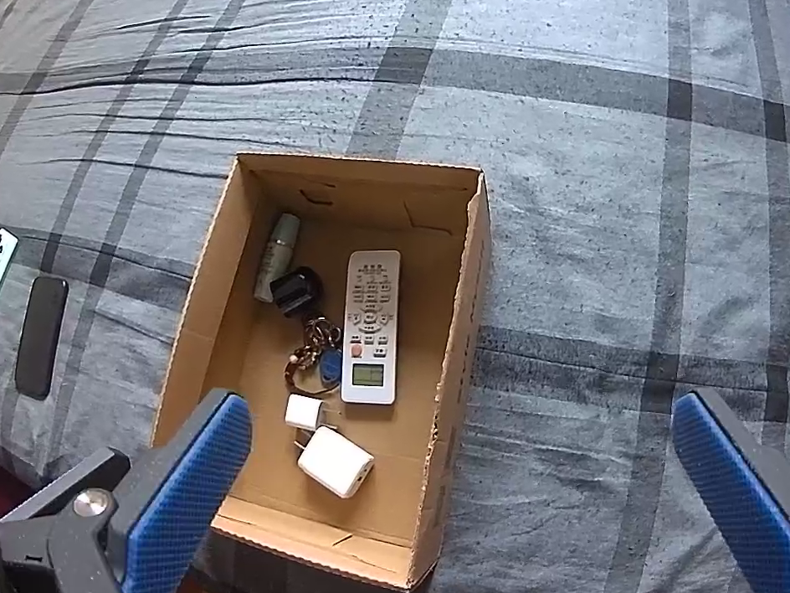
[request] Planning a pinch grasp: is the white remote located at (375, 272) narrower than the 100 millimetres finger gap? Write 1 for yes and 0 for no.
[reply] 1
[request] For this image, determine the depth of the black phone located at (45, 306). (Unit: mm)
[reply] 487
[request] length the white remote located at (375, 272) please
(Unit: mm)
[reply] 133
[request] What's the depth to the cardboard box located at (431, 212) in mm?
[reply] 446
